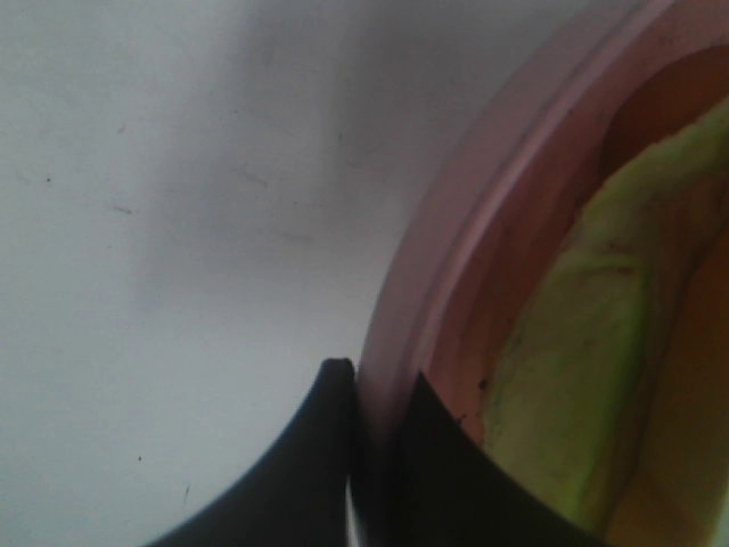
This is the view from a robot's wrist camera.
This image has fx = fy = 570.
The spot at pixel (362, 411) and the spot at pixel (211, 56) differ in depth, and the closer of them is the spot at pixel (362, 411).
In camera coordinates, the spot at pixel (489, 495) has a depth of 7.0 cm.
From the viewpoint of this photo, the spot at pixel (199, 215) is 19.4 cm away.
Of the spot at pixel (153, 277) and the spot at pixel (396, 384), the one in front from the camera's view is the spot at pixel (396, 384).
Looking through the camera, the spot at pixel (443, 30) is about 19.8 cm away.
